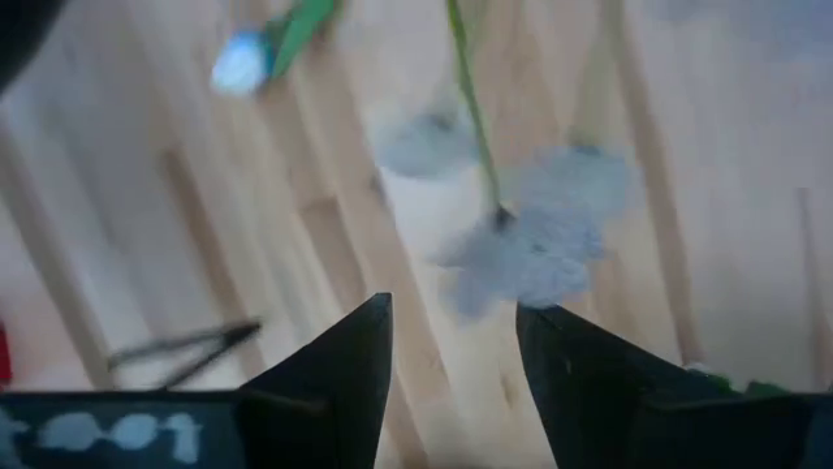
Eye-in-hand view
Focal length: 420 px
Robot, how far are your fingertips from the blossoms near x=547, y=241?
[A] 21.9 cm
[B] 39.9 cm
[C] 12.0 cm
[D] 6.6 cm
A
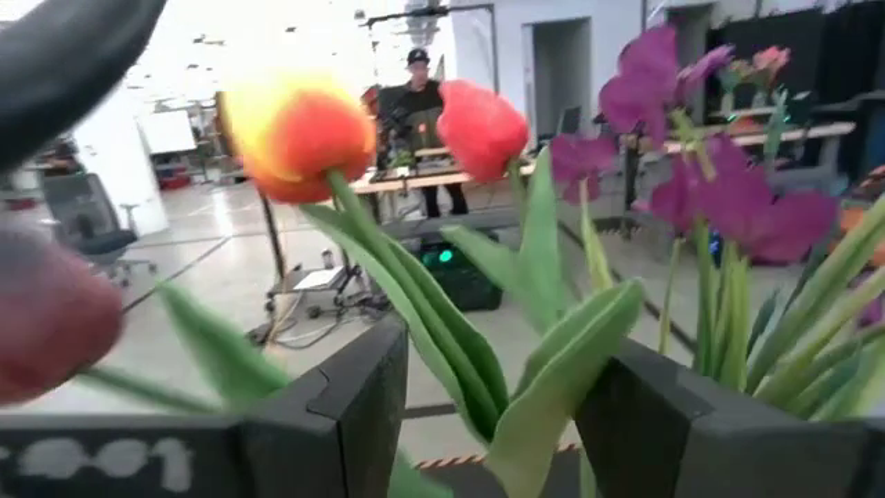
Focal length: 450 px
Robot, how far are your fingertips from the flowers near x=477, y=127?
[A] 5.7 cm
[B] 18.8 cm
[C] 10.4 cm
C
